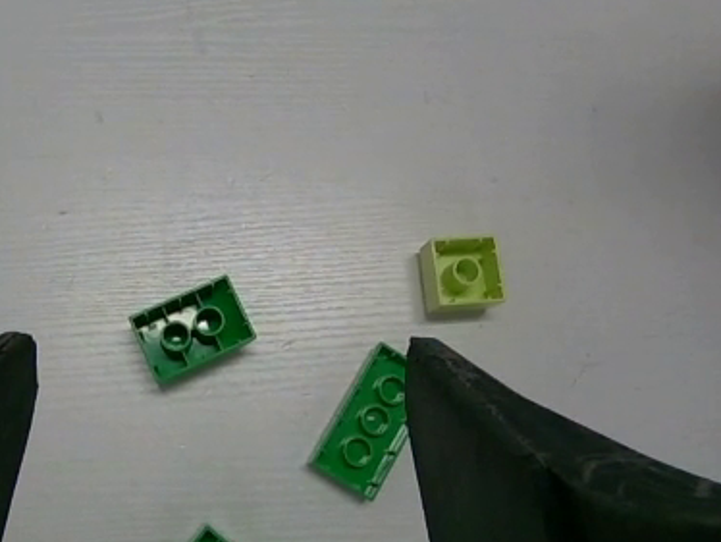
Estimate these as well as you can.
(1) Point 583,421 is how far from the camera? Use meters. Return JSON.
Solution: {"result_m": 0.378}
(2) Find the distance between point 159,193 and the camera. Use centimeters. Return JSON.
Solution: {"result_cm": 35.6}
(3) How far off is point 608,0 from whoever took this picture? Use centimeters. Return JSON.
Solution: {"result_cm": 43.8}
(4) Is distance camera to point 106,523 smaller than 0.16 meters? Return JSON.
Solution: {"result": false}
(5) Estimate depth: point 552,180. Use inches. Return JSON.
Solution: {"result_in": 15.9}
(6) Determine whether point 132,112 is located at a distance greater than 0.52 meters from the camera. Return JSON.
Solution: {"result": false}
